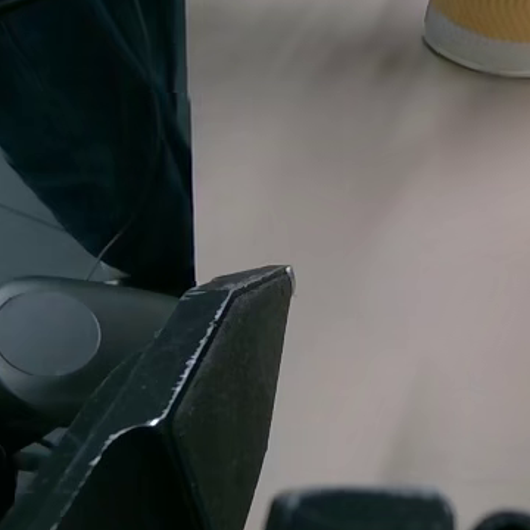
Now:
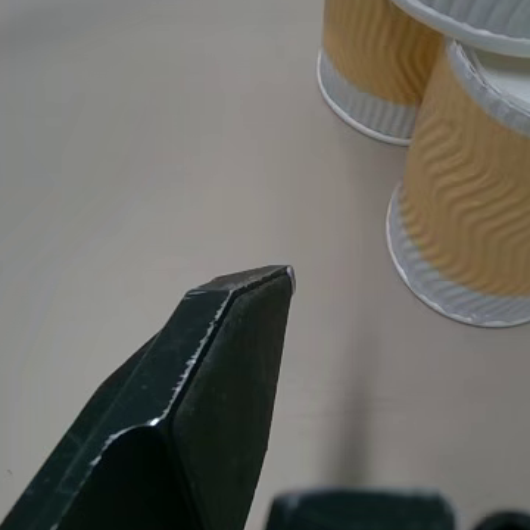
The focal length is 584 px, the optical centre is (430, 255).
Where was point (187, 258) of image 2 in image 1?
[417, 366]
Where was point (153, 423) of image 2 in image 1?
on the gripper
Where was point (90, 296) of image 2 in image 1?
[335, 385]
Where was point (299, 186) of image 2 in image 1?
[519, 314]
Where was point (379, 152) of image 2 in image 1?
out of view
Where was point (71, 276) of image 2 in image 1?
[322, 363]
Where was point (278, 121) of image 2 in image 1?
[507, 248]
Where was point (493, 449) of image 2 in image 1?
out of view
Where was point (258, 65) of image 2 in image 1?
[494, 192]
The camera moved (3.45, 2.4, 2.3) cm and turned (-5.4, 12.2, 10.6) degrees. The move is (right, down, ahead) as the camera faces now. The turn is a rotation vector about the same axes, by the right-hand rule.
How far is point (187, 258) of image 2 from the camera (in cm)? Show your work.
Same point in image 1: (417, 366)
Lens distortion: small
Corrected for the turn = (417, 366) rotated by (5.4, -12.2, -10.6) degrees = (308, 324)
Shift in x = 308 - 187 = 121 px
Pixels from centre = 308 - 430 = -122 px
Depth = (focal length * move right - pixels from centre * move ahead) / shift = (584 * 3.45 - (-122) * 2.3) / 121 = (2014.8 - (-280.6)) / 121 = 2295.4 / 121 = 19.0 cm
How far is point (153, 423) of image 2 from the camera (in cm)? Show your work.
Same point in image 1: it moves with the camera, so can't triangulate
Depth by eye: about 5.7 cm
